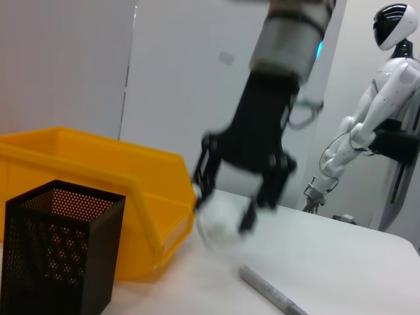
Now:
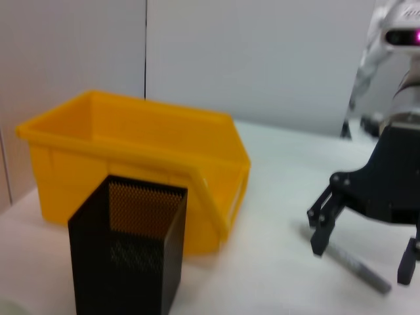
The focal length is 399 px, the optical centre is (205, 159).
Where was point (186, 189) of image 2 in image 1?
[123, 196]
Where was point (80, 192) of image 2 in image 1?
hidden
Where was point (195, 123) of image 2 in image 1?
[150, 161]
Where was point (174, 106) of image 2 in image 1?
[133, 145]
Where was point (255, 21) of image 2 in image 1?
[222, 97]
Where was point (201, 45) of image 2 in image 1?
[173, 113]
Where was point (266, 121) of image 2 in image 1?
[228, 188]
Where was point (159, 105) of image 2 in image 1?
[119, 143]
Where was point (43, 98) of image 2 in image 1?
[13, 129]
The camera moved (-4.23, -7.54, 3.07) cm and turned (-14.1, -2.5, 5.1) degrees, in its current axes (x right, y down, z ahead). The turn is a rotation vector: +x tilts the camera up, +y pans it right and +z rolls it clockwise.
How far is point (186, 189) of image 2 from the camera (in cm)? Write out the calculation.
Match in image 1: (123, 196)
Lens distortion: small
Without the rotation = (123, 196) rotated by (14.1, 2.5, -5.1) degrees = (140, 104)
Shift in y = 104 − 189 = -85 px
Pixels from centre = 104 − 159 = -55 px
Depth = (focal length × move down − pixels from centre × move ahead) / shift = (399 × (-7.54) − (-55) × 3.07) / (-85) = (-3008.46 − (-168.85)) / (-85) = -2839.61 / (-85) = 33.4 cm
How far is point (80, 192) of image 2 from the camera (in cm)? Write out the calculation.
Match in image 1: hidden, so can't triangulate
Depth by eye ≈ 41.5 cm
